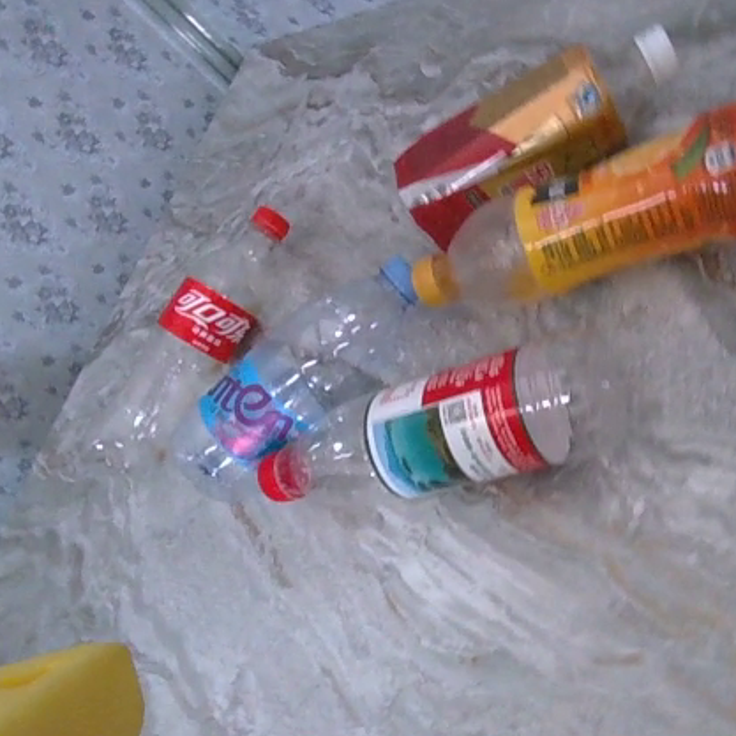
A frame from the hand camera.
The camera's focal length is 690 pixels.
### If this image loads line by line from the bottom up, which of the blue cap at (x=396, y=269) or the white cap at (x=655, y=46) appears on screen first?
A) the white cap
B) the blue cap
B) the blue cap

### After mirroring the image left-to-right, would the white cap at (x=655, y=46) sit to the right or left of the blue cap at (x=396, y=269)?
A) left
B) right
A) left

### Suppose something hits the white cap at (x=655, y=46) on the side opposite the blue cap at (x=396, y=269). Does the white cap at (x=655, y=46) move left or right in the image?
A) right
B) left
B) left

### Sweeping upward from the bottom border of the picture, would the blue cap at (x=396, y=269) be reached after the bottle at (x=530, y=408)?
A) no
B) yes
B) yes

